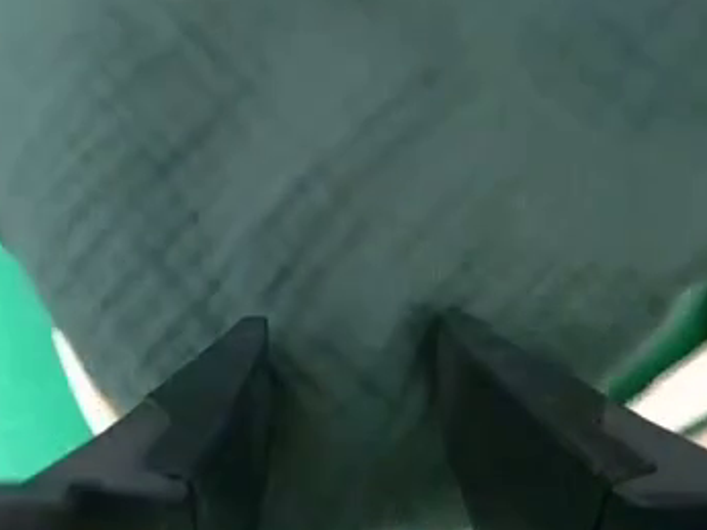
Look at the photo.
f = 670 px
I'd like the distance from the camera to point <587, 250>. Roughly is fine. 4 inches
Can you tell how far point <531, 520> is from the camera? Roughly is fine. 3 inches
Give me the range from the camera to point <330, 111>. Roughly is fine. 4 inches
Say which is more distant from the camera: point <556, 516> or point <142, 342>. Point <142, 342>
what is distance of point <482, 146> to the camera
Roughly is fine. 4 inches
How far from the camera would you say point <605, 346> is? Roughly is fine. 4 inches
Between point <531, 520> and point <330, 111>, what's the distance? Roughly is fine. 3 inches
